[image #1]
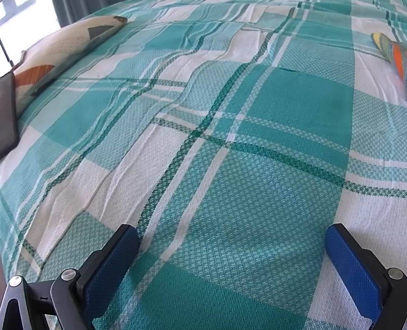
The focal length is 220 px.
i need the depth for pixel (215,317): 7.4 centimetres.
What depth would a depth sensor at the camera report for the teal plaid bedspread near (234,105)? 15.0 centimetres.
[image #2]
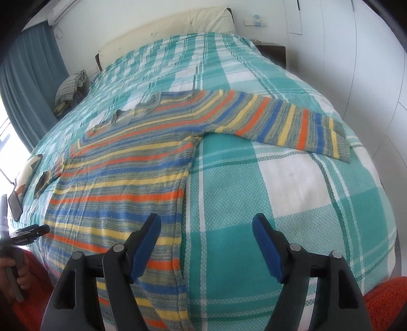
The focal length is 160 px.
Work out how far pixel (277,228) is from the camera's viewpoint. 13.9 centimetres.
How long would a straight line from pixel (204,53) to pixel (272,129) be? 99.6 centimetres.
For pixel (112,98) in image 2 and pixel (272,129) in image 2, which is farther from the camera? Pixel (112,98) in image 2.
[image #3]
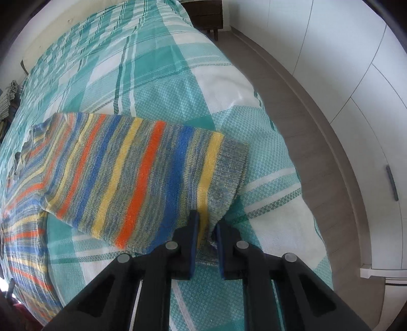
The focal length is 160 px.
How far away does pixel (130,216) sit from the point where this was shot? 10.9 centimetres.
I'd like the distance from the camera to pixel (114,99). 15.3 centimetres.
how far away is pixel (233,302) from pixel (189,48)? 29.1 centimetres.
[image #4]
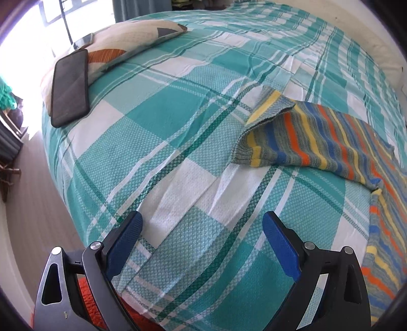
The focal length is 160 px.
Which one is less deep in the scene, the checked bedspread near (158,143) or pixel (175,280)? Pixel (175,280).
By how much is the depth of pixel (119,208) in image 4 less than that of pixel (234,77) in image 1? 5.6 centimetres.
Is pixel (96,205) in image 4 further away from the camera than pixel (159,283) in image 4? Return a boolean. True
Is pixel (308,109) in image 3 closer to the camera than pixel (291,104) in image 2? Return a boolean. False
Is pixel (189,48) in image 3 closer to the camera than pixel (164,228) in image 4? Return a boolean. False
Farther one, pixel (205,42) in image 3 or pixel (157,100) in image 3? Pixel (205,42) in image 3.
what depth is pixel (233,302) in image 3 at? 8.4 centimetres.
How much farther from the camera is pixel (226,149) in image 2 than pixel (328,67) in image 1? 5.4 centimetres.
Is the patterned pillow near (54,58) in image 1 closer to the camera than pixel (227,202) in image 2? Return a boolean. False
